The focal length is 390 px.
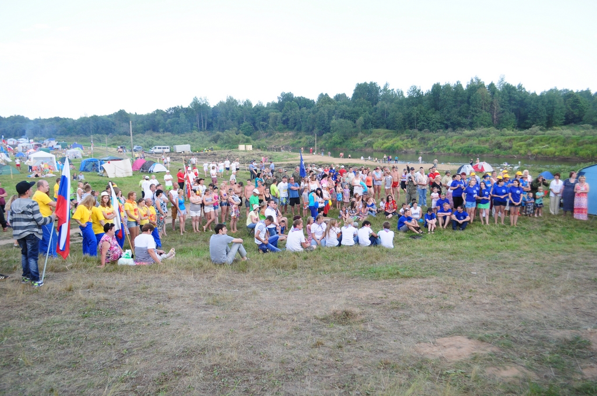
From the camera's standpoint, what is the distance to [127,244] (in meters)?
10.3

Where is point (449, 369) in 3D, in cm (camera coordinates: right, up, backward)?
(160, -182, -409)

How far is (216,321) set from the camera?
5.26 m

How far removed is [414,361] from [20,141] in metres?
82.2

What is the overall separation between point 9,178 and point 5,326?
2506 cm

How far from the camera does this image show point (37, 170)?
2791cm

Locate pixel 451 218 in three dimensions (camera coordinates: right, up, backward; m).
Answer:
(4.69, -0.63, -11.83)

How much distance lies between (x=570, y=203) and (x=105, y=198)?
531 inches

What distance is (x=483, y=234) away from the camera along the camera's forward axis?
10883 millimetres

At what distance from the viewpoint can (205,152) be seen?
6569cm

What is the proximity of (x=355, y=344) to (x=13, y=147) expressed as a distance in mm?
72167

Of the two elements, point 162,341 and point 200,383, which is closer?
point 200,383

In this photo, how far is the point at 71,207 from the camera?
13.1m

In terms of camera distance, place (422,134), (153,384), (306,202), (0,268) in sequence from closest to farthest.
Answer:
(153,384) < (0,268) < (306,202) < (422,134)

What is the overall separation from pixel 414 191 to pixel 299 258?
23.1 feet

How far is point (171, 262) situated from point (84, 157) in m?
43.6

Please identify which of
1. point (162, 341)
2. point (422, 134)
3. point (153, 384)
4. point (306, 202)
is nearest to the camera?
point (153, 384)

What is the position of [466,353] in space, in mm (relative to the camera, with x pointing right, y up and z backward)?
(1914, -1774, -4410)

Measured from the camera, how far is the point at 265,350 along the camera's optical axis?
450cm

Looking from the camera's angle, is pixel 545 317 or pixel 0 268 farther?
pixel 0 268

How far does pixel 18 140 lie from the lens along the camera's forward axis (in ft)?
241

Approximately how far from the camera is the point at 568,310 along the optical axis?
561 centimetres

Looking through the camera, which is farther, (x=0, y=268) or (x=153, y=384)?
(x=0, y=268)
